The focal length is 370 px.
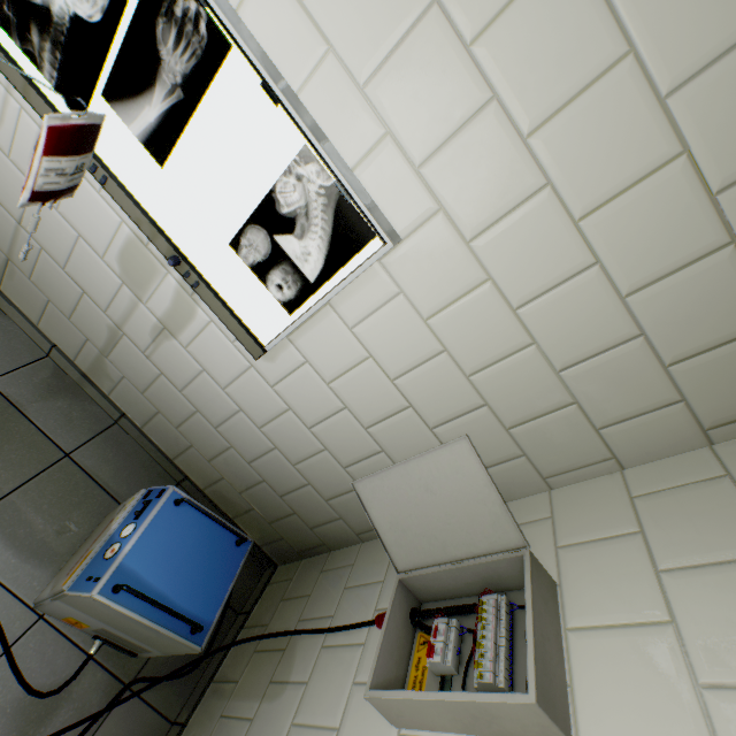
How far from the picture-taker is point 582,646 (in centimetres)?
92

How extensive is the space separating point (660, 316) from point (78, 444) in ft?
8.43

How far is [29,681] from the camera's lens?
147 centimetres

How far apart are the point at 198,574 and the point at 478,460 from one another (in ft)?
3.88

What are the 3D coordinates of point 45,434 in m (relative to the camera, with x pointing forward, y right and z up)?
(1.86, -1.63, -0.33)

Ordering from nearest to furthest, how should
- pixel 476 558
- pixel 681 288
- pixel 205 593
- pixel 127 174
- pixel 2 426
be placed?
pixel 681 288
pixel 476 558
pixel 127 174
pixel 205 593
pixel 2 426

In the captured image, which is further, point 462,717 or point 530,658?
point 462,717

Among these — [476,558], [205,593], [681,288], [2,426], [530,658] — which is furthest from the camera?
[2,426]

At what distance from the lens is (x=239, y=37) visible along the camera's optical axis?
935mm

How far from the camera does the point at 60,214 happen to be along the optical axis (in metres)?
1.54

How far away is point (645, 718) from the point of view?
0.75 metres

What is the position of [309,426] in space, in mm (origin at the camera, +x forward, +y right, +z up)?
(1649, -260, -260)

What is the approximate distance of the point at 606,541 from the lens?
1.09m

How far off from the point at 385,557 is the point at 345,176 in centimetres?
157

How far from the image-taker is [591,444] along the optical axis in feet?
4.10

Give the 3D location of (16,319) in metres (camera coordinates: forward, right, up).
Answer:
(1.96, -1.87, 0.26)

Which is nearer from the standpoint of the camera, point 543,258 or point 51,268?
point 543,258

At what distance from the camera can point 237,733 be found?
4.71 ft

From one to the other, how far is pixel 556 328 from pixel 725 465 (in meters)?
0.60

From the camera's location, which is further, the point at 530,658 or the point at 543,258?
the point at 543,258

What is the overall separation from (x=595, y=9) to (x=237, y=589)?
2800 mm

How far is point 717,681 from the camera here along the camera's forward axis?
73 centimetres

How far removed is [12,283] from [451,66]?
2.25m
